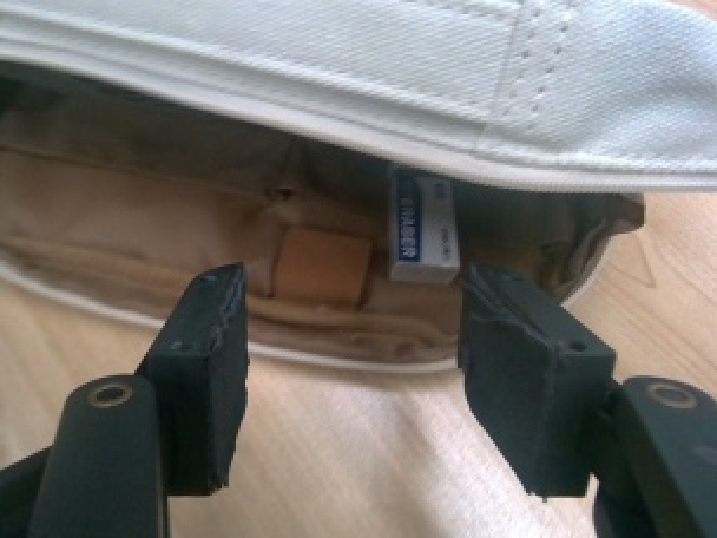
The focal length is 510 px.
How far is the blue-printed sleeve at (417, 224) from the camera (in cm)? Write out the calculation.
Real size ≈ 2.0 cm
Opposite edges: (390, 224), (456, 224)
Size in pixels = 456 - 390 = 66 px
Depth = focal length · real size / size in pixels = 510 · 2.0 / 66 = 15.5 cm
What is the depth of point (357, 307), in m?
0.158
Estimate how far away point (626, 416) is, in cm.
6.6
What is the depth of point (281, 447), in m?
0.142
